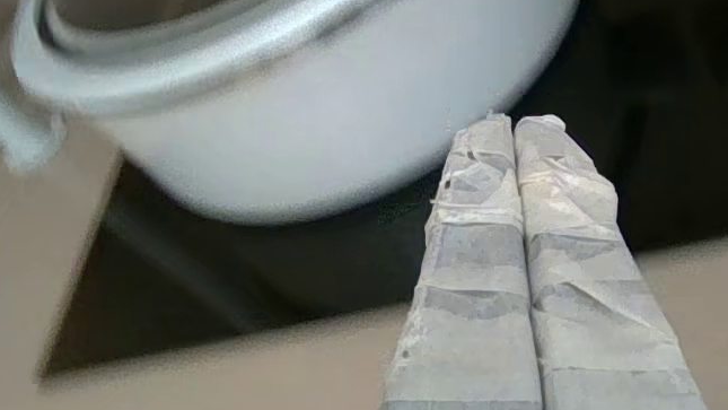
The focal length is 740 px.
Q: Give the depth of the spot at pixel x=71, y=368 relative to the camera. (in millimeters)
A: Looks like 425 mm.
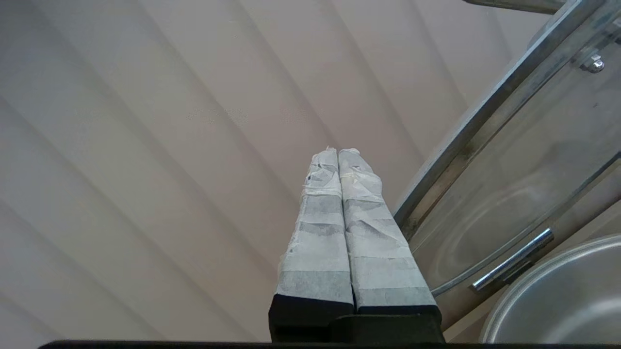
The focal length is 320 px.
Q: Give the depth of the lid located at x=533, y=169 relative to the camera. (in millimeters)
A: Looks like 373 mm.
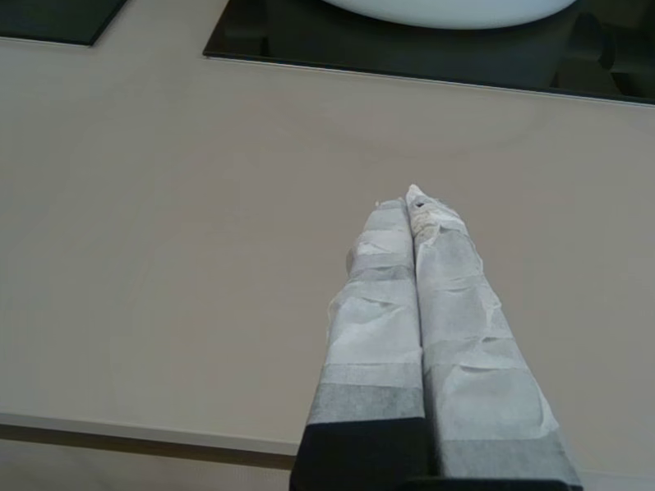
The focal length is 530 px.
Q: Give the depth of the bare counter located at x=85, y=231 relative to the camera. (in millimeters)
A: Looks like 239 mm.
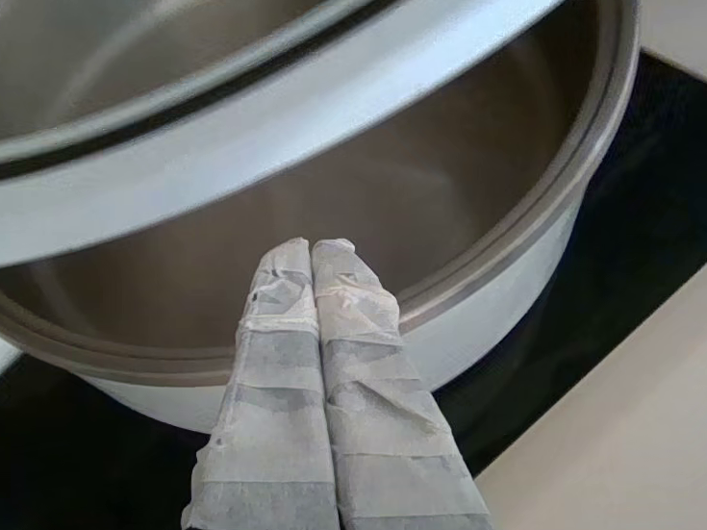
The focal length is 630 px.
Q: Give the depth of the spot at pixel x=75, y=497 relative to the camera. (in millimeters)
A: Looks like 291 mm.
